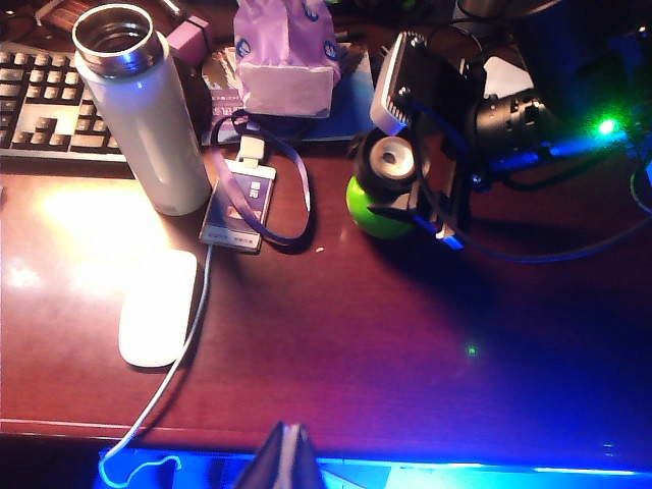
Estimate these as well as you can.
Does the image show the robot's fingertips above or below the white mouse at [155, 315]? below
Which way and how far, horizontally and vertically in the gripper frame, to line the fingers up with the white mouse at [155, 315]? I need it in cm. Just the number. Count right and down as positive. [-15.6, 17.9]
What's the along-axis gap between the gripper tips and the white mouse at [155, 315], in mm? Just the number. 271
